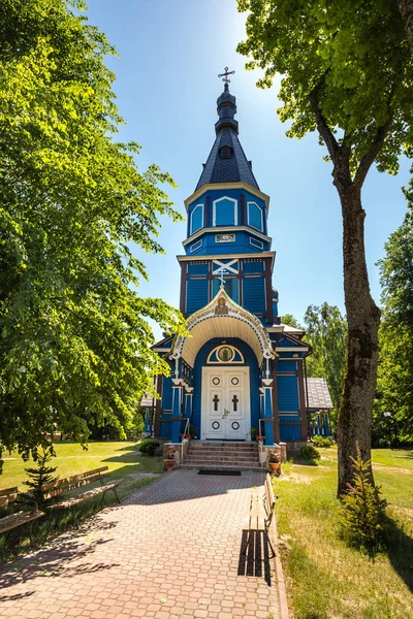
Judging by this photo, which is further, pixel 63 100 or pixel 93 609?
pixel 63 100

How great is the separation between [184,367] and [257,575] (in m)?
9.83

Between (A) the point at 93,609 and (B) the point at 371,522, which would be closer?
(A) the point at 93,609

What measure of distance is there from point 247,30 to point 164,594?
43.4 feet

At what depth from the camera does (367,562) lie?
4957 millimetres

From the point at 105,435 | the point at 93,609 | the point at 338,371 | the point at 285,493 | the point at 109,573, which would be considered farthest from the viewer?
the point at 338,371

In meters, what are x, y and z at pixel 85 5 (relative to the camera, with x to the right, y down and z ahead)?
(-3.19, -7.99, 8.88)

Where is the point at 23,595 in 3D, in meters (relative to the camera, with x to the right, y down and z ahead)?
(-2.16, 3.37, 3.98)

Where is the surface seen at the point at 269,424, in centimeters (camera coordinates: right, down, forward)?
(239, 433, 1271)

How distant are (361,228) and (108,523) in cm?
858

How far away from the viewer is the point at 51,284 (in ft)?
13.5

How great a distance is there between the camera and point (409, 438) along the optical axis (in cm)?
1683

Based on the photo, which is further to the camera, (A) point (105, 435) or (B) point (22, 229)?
(A) point (105, 435)

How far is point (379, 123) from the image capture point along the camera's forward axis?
838cm

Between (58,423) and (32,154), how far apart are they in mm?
4797

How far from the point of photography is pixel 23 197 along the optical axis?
17.6 feet

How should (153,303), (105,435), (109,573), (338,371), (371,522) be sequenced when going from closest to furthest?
1. (109,573)
2. (371,522)
3. (153,303)
4. (105,435)
5. (338,371)

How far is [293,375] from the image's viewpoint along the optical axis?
16.0 meters

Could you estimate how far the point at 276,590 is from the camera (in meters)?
4.16

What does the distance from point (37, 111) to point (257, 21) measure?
8524 millimetres

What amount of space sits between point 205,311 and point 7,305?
9850 millimetres

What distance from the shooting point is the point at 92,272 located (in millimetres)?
5547

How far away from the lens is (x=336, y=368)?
37281mm
